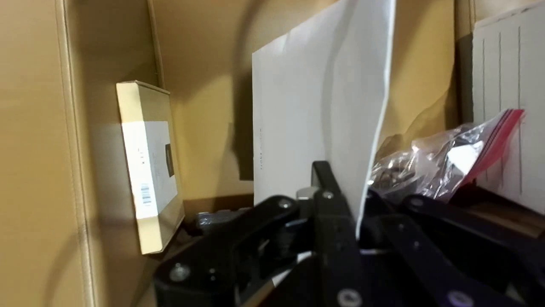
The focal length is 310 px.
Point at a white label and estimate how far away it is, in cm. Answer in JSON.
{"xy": [156, 166], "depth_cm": 42.9}
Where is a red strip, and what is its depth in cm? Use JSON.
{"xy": [495, 144], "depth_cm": 48.6}
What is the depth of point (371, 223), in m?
0.11
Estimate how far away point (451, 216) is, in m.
0.11
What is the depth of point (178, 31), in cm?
55.0
